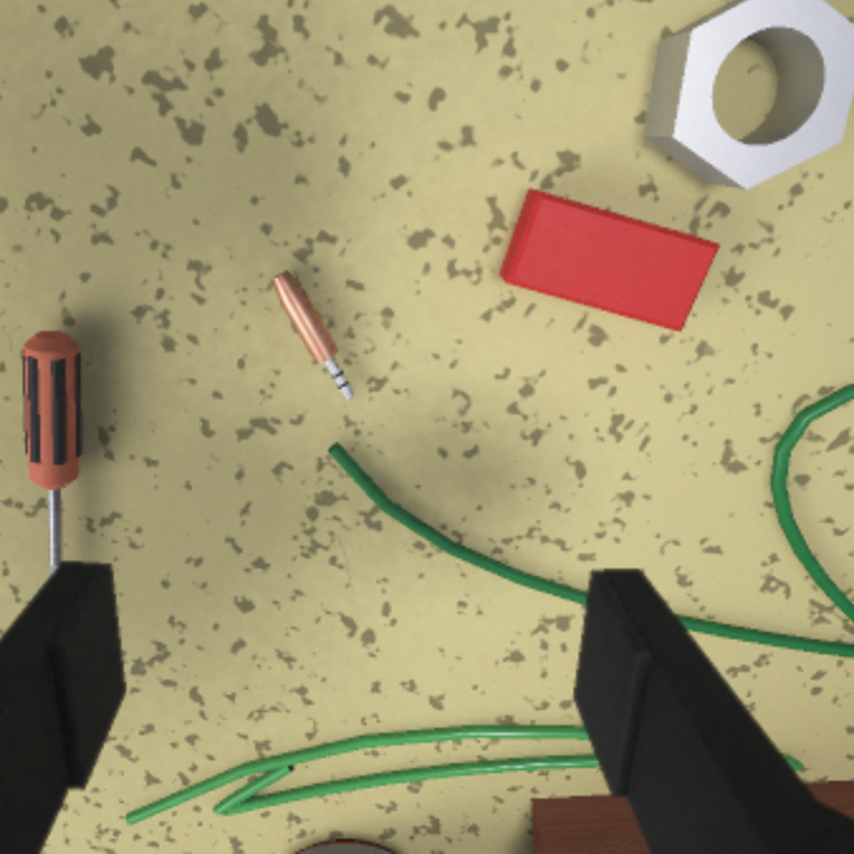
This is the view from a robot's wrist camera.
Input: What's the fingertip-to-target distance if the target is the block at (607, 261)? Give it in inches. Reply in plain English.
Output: The separation between the fingertips and the block at (607, 261) measures 4.9 inches.
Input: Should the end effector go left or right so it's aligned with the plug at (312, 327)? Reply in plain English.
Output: In this image, the plug at (312, 327) sits on the gripper's left.
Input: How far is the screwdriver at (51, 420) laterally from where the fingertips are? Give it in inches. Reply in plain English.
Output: In the left-right direction, the screwdriver at (51, 420) is displaced from the claw by 3.4 inches left.
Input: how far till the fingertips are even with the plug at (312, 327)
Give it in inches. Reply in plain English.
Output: The fingertips would draw level with the plug at (312, 327) after a forward move of 4.3 inches.
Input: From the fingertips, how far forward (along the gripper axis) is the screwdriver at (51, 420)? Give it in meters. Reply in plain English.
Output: Only counting the approach direction, the screwdriver at (51, 420) is forward of the fingertip plane by 0.105 meters.
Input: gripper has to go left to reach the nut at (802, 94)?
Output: nope
